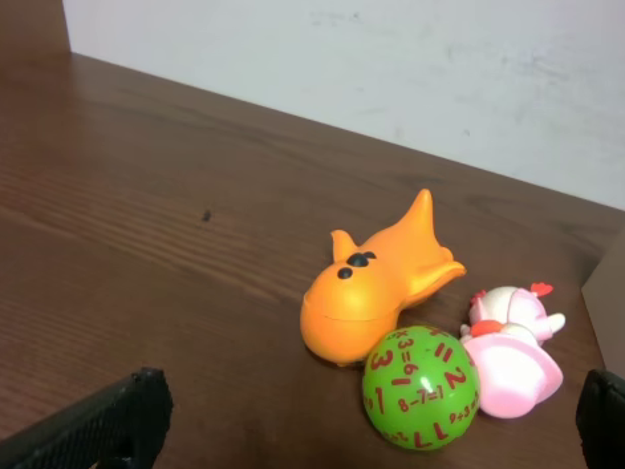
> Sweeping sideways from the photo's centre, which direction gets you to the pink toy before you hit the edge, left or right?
right
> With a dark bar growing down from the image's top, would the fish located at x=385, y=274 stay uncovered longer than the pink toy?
no
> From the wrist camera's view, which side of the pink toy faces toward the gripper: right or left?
left
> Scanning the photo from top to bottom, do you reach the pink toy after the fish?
yes
